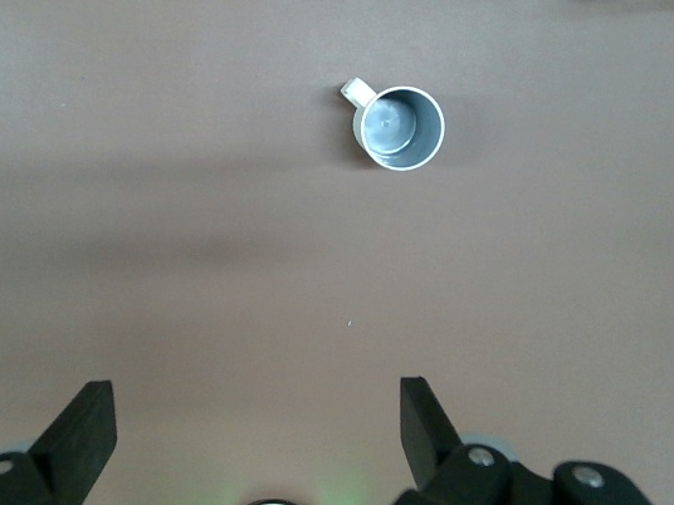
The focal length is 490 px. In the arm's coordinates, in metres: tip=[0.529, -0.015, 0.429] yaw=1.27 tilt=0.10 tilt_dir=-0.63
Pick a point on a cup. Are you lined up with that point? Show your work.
Cup: pixel (399, 128)
Spot straight below the gripper: (290, 182)
Offset right in the image ≈ 0.124 m
Offset up in the image ≈ 0.065 m
Image right, in the arm's axes = (cos(yaw), sin(yaw)) = (cos(1.27), sin(1.27)) = (0.296, 0.955)
Image up, in the arm's axes = (-sin(yaw), cos(yaw)) = (-0.955, 0.296)
Move = offset right × image right + offset up × image up = 0.124 × (0.296, 0.955) + 0.065 × (-0.955, 0.296) = (-0.025, 0.138) m
Goal = tip + move = (0.529, -0.015) + (-0.025, 0.138) = (0.504, 0.123) m
Length of the move = √((-0.025)² + 0.138²) = 0.140 m
Lined up (within 0.02 m)? 0.140 ≥ 0.02, so no
